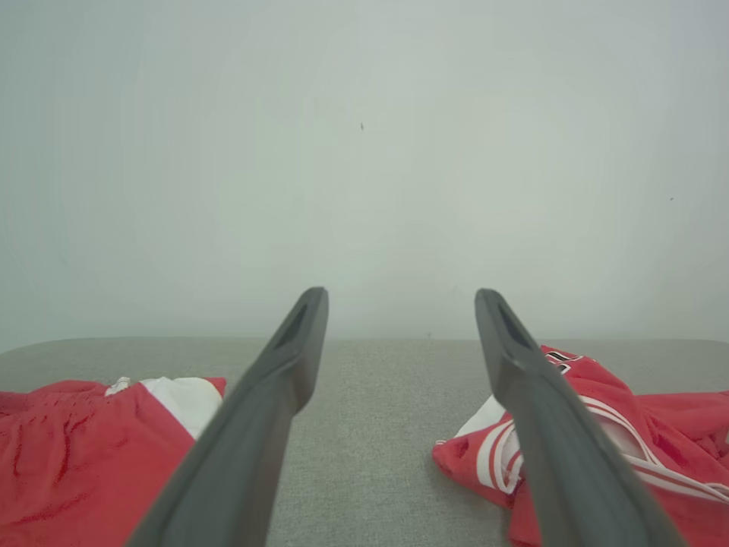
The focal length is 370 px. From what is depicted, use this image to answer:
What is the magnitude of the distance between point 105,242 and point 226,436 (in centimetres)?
59.5

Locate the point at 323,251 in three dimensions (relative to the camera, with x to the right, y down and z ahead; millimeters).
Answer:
(-62, -35, 587)

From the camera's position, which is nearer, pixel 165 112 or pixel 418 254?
pixel 165 112

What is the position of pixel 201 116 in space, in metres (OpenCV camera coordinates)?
(-0.217, -0.210, 0.508)

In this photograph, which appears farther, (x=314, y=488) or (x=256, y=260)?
(x=256, y=260)

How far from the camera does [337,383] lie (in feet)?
1.196

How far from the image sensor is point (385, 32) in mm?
502

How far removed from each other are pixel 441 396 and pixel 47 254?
0.580 m

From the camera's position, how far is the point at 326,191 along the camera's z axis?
560mm

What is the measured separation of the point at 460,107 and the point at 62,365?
23.30 inches

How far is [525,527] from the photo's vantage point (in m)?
0.215

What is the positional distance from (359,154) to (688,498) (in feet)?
1.681

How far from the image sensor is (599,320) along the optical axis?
2.296 feet

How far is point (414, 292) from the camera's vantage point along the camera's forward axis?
0.631 meters

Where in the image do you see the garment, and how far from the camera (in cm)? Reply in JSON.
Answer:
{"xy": [667, 449], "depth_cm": 24.7}

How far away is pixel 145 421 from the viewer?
10.48 inches

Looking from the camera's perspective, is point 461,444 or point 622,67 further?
point 622,67

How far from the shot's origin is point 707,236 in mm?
669
